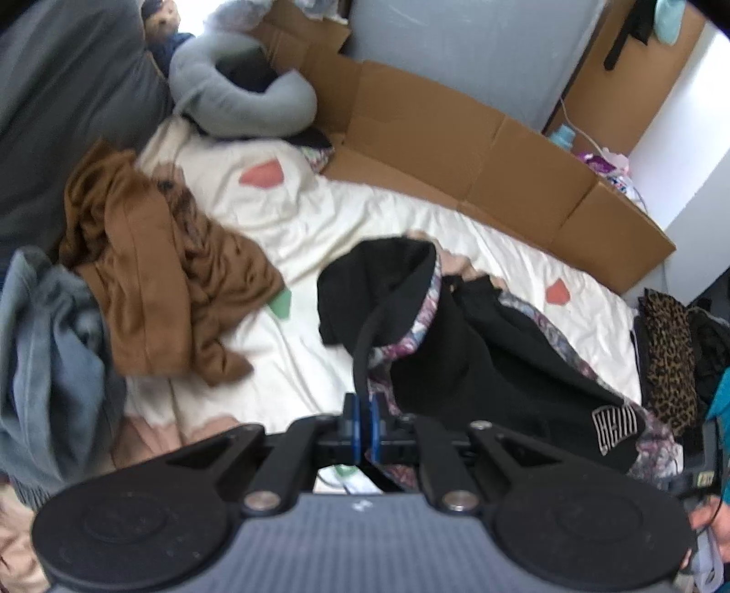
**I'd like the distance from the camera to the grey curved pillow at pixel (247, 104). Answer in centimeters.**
Estimated at 41.2 centimeters.

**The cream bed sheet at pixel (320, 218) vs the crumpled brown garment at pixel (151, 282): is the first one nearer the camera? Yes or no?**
No.

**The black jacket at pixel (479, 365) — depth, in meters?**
Its depth is about 0.384 meters.

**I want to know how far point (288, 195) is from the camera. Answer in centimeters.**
47.3 centimeters, roughly.

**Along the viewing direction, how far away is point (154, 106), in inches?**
Roughly 14.6 inches.

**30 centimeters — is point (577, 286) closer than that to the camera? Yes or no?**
No.

